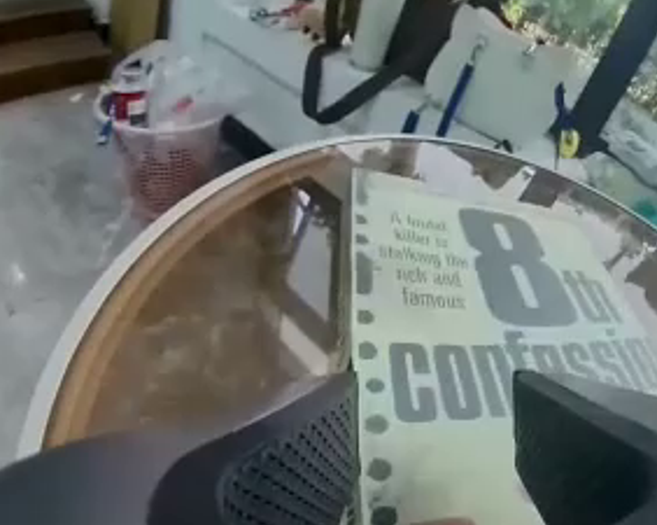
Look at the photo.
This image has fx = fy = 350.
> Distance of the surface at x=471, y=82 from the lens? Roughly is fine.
That's 49 centimetres.
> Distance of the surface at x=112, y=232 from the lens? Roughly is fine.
That's 79 centimetres.
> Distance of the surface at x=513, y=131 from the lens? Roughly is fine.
That's 49 centimetres.
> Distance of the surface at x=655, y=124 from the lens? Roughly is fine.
That's 53 centimetres.
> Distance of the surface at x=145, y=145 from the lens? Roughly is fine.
That's 64 centimetres.
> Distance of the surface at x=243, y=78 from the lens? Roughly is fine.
That's 87 centimetres.
